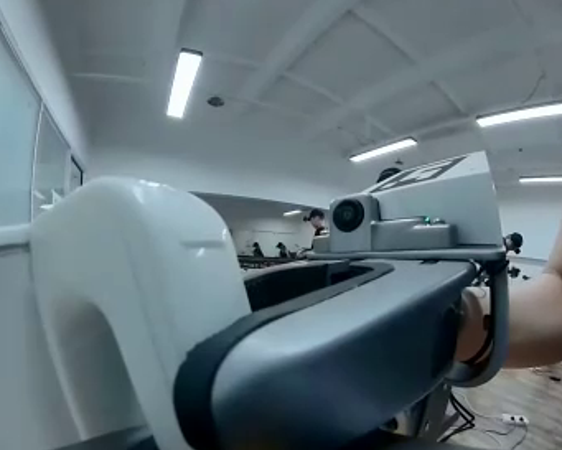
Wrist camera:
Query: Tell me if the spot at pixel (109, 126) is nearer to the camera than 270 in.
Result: Yes.
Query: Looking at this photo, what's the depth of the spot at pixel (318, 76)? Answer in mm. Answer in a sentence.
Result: Relative to the camera, the spot at pixel (318, 76) sits at a depth of 3556 mm.
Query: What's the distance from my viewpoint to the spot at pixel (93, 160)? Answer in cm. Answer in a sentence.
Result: Relative to the camera, the spot at pixel (93, 160) sits at a depth of 297.8 cm.
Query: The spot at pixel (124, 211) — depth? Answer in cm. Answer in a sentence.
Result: In camera coordinates, the spot at pixel (124, 211) has a depth of 5.8 cm.
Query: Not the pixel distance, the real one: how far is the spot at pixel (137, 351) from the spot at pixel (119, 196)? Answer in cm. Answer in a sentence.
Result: The actual distance between the spot at pixel (137, 351) and the spot at pixel (119, 196) is close to 4.2 cm.
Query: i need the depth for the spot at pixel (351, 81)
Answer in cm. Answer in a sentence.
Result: The camera sees the spot at pixel (351, 81) at a depth of 362.6 cm.
